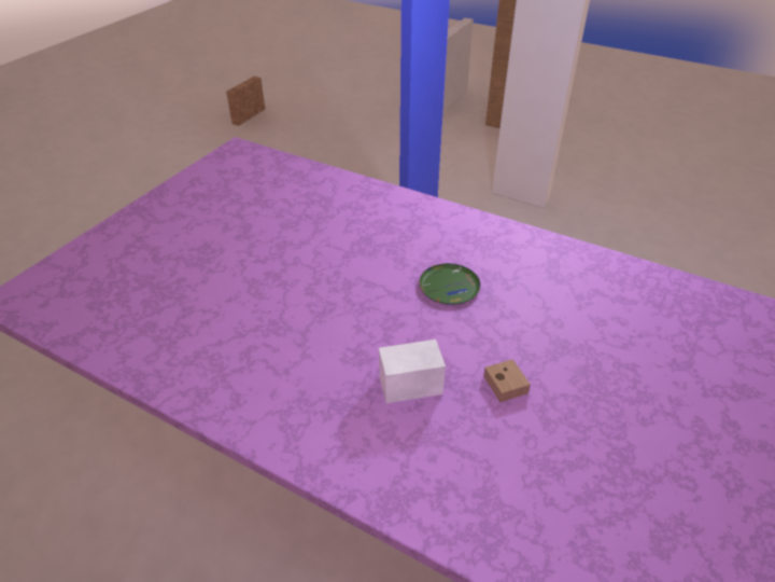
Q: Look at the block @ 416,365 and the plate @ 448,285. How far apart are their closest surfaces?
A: 17 cm.
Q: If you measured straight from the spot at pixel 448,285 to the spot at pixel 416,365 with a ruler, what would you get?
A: 32 cm.
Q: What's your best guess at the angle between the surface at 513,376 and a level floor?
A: 0°.
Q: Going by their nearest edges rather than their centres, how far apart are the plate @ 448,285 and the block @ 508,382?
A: 19 cm.
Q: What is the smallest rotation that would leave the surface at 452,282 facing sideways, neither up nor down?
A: 90°.
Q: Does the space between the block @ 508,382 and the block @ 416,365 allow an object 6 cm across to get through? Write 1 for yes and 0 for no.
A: 1
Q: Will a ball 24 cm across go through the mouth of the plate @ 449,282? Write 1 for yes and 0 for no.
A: 0
